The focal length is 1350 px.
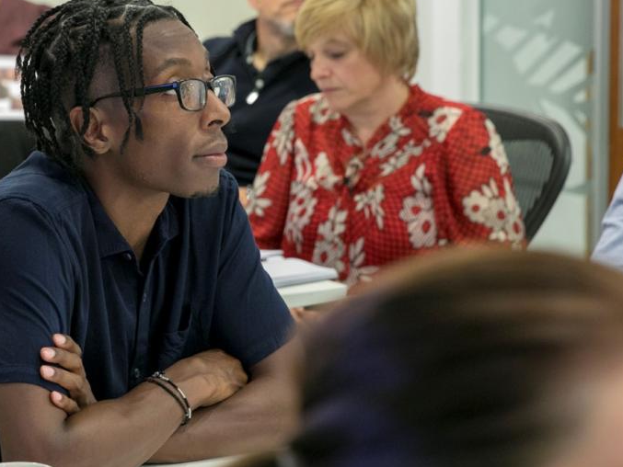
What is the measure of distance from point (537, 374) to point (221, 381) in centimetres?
130

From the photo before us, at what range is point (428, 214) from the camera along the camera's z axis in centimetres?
304

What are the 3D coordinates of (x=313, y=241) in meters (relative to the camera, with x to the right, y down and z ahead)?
(0.00, 0.02, 3.13)

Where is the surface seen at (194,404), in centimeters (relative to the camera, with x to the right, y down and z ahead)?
(-16, 23, 178)

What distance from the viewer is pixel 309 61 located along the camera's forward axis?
154 inches

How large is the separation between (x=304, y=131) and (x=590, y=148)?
2053 millimetres

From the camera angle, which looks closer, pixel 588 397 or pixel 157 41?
pixel 588 397

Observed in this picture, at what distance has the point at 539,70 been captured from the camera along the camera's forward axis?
5188mm

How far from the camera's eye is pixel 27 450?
1.63 m

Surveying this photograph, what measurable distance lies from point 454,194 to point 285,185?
422mm

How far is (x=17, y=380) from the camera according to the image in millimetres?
1646

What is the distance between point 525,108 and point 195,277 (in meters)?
3.48

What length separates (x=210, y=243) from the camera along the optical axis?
6.53 ft

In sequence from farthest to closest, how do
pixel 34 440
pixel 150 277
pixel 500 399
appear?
1. pixel 150 277
2. pixel 34 440
3. pixel 500 399

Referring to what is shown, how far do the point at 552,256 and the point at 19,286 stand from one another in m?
1.15

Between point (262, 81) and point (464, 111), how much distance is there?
3.20ft

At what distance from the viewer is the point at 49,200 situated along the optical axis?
1.78 metres

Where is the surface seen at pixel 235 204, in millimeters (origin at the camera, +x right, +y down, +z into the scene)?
(-116, -44, 2044)

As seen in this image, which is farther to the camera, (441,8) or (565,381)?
(441,8)

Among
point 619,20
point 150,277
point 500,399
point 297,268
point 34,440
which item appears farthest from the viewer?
point 619,20

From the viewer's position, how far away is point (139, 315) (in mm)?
1899

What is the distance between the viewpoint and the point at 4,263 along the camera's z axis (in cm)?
170

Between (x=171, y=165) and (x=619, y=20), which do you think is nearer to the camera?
(x=171, y=165)
